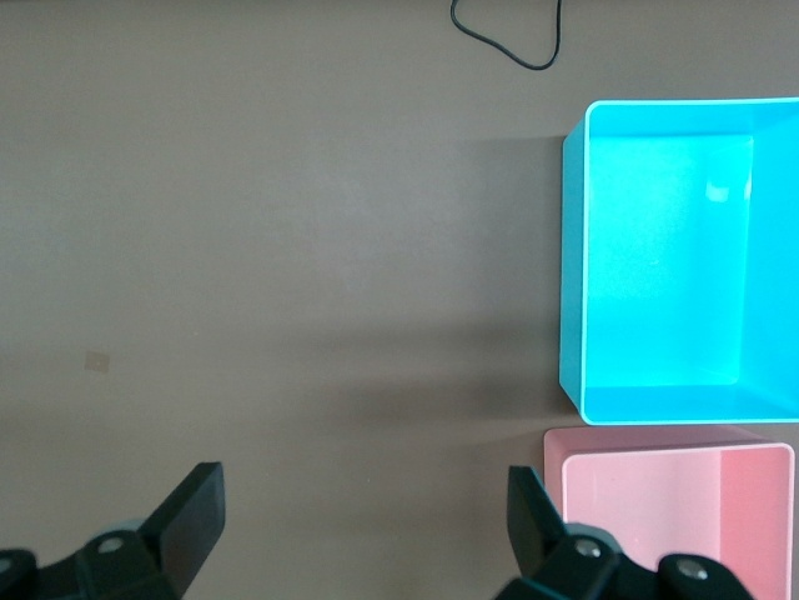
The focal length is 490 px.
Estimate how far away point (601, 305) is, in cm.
57.9
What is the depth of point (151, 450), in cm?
60.1
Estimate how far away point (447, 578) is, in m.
0.616
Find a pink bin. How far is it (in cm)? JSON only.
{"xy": [697, 490], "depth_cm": 59.8}
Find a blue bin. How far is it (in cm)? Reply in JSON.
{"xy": [681, 288], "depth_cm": 57.6}
